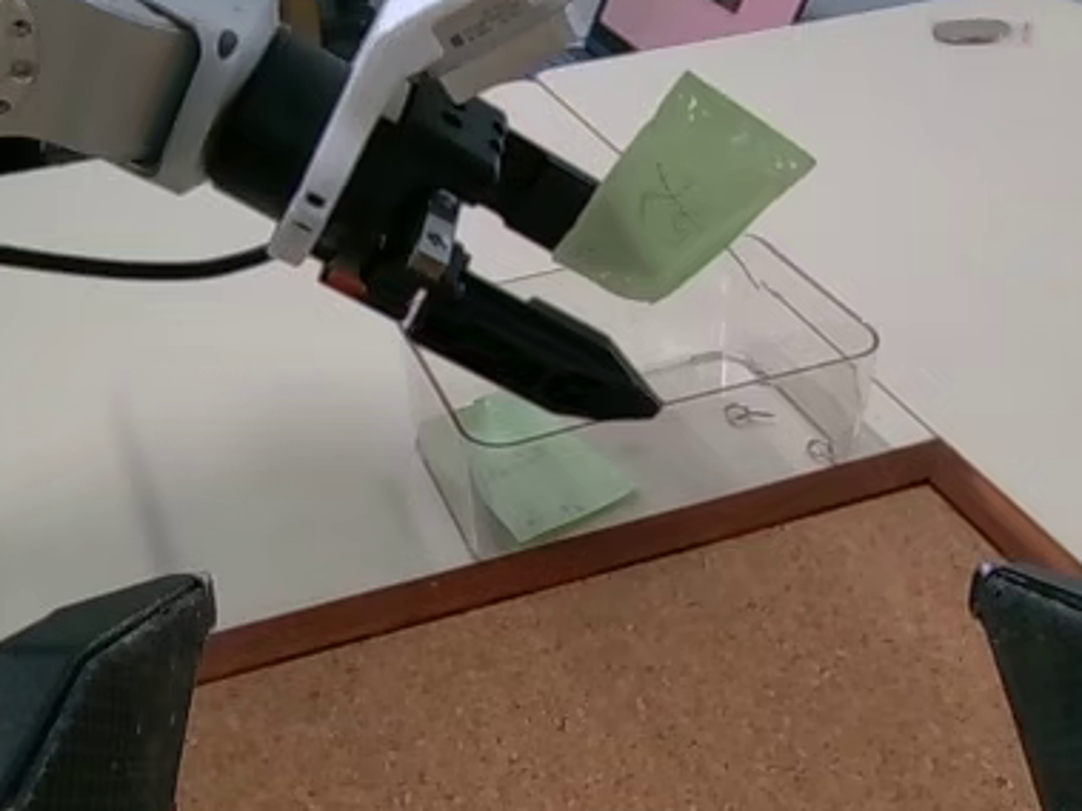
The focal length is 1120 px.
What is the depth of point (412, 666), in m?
0.326
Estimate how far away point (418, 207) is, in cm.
30.3
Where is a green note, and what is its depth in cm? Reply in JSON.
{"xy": [703, 169], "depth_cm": 33.2}
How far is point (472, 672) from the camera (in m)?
0.322
